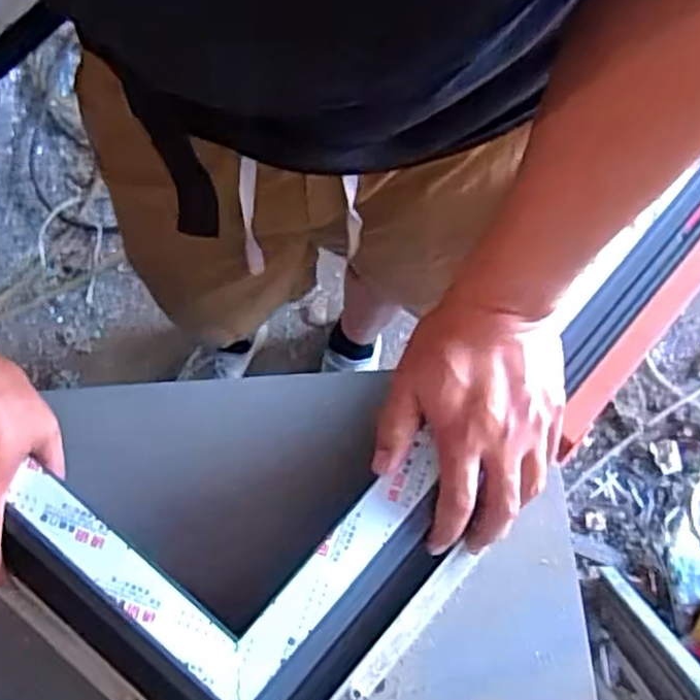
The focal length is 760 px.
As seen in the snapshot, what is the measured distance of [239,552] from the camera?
1.919 ft

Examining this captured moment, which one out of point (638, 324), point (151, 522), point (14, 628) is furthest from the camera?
point (638, 324)

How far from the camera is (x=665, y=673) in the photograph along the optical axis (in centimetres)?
106.9

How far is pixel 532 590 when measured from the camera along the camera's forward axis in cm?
56.2

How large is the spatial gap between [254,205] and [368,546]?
0.303 metres

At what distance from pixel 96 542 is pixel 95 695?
0.120 metres

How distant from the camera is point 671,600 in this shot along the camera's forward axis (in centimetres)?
128.6

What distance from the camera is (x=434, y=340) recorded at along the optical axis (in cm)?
51.1

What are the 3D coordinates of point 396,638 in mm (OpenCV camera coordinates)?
(33, 207, 529)

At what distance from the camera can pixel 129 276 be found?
147.3 centimetres

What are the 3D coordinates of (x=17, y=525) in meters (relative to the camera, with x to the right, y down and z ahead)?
(-0.222, 0.117, 0.487)

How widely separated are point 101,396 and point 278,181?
0.218 metres

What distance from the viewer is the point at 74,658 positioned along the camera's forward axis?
1.672 feet

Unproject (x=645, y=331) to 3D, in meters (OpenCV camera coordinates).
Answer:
(0.236, -0.012, 0.637)

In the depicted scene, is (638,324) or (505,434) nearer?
(505,434)

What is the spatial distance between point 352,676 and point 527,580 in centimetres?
15.1

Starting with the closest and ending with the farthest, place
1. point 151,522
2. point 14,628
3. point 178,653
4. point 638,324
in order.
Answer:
point 178,653 < point 14,628 < point 151,522 < point 638,324

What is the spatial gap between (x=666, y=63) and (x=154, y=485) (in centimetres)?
43.5

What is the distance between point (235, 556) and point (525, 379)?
26.0 cm

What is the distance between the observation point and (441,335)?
0.508m

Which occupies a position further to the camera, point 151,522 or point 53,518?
point 151,522

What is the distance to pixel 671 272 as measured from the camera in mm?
647
